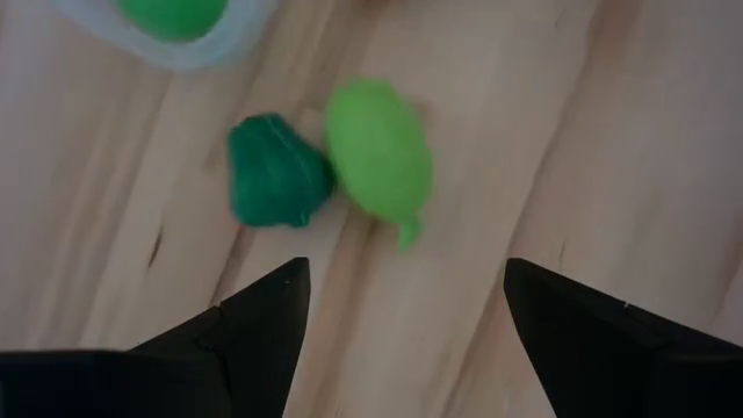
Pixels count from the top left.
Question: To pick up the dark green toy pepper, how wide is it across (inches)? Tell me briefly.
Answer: roughly 1.8in

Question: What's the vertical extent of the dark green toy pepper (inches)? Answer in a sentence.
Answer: I'd say 1.5in.

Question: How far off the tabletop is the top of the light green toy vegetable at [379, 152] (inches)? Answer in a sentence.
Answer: It reaches 1.6in.

